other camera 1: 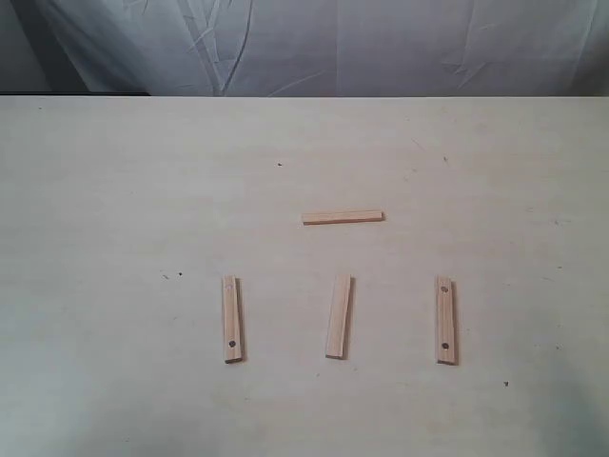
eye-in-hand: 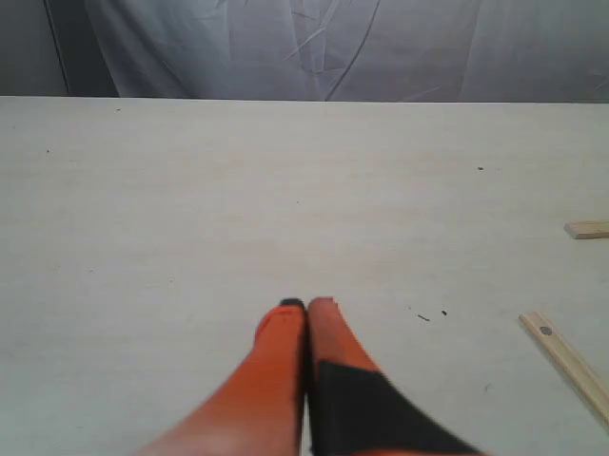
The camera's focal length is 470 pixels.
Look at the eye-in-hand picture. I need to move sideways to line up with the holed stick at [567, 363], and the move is 176 mm to the right.
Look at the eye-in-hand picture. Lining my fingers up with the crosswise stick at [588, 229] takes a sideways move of 264 mm to the right.
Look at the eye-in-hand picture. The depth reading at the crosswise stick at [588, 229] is 441 mm.
